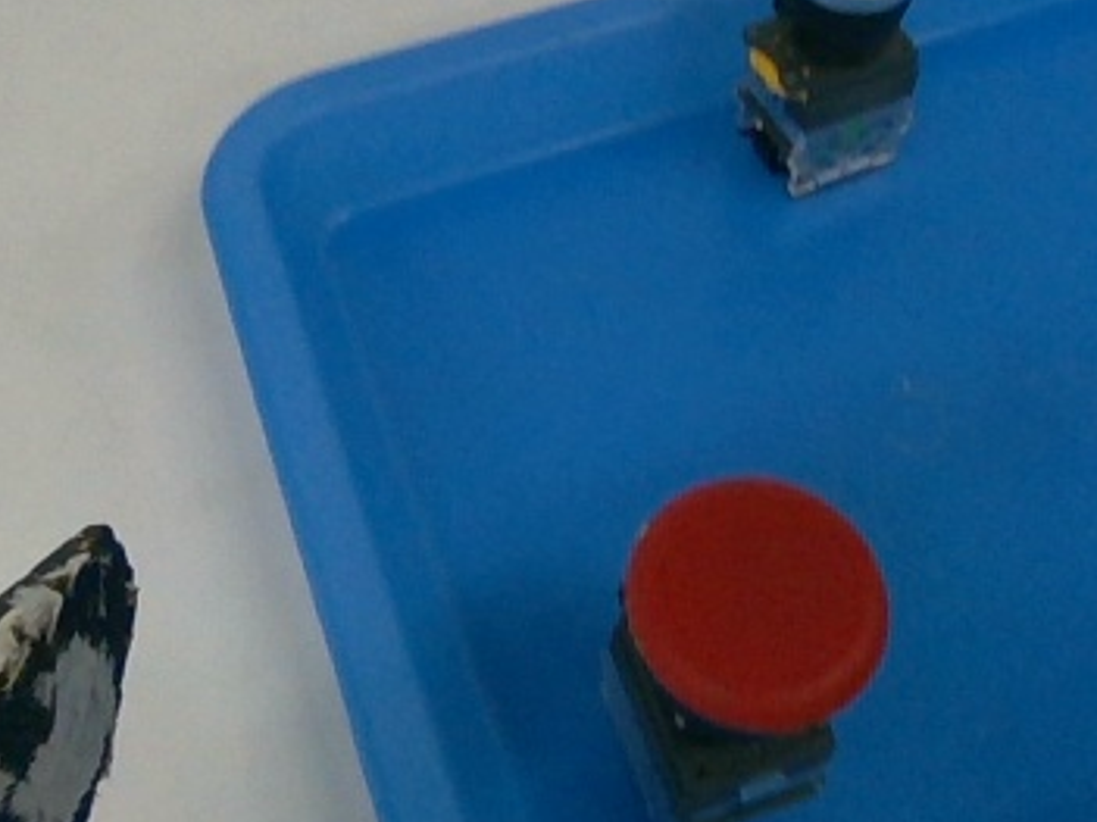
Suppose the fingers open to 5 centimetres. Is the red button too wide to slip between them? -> nope
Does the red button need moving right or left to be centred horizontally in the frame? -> left
